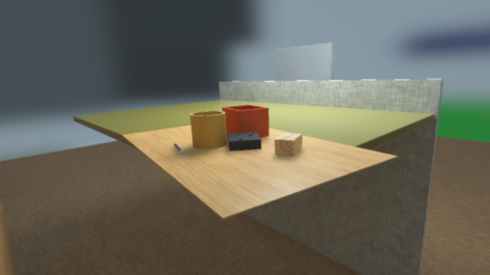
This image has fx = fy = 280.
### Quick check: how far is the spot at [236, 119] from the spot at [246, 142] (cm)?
12.4

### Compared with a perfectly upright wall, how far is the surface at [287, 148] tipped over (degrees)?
0

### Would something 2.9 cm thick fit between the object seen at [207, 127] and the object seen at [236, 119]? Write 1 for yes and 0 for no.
1

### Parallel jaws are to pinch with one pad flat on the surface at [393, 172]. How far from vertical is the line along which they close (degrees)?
90

